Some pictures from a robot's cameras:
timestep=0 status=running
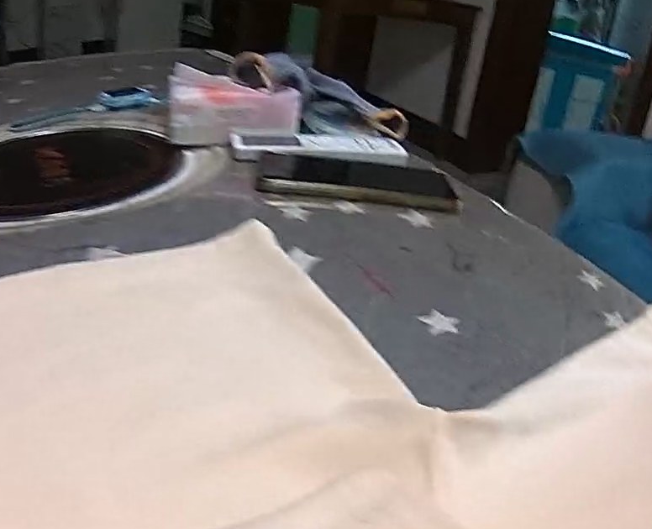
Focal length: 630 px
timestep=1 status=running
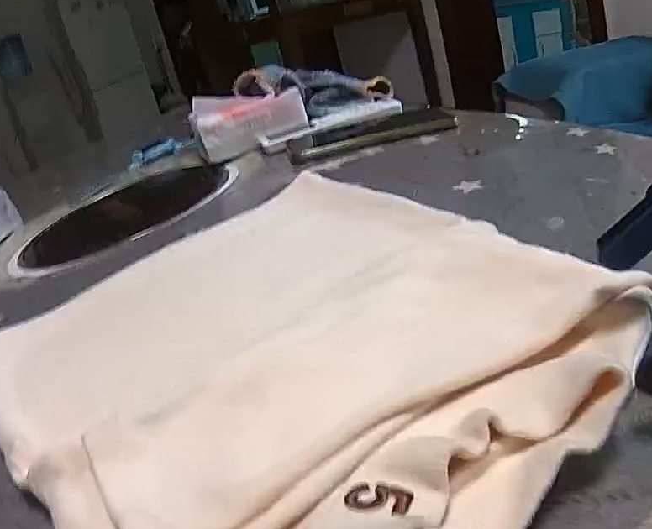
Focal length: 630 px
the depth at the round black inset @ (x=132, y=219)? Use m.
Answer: 0.586 m
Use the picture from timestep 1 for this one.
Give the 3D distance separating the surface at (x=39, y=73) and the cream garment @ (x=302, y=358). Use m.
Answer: 4.947 m
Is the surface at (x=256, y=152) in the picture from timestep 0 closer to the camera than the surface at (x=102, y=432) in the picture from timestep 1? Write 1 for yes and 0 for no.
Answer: 0
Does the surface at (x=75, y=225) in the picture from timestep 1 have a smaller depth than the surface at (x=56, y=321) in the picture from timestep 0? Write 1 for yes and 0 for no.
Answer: 0
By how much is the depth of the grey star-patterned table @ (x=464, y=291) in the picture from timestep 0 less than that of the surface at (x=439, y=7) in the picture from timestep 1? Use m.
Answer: 2.259 m
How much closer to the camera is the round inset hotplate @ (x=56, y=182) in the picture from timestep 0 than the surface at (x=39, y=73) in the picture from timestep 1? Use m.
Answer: 3.902 m
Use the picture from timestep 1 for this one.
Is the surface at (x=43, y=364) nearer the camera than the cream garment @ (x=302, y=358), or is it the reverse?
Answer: The cream garment @ (x=302, y=358)
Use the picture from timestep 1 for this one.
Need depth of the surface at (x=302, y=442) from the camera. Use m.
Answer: 0.203 m
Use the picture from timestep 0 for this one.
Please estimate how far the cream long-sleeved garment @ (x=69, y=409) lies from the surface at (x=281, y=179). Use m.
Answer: 0.280 m
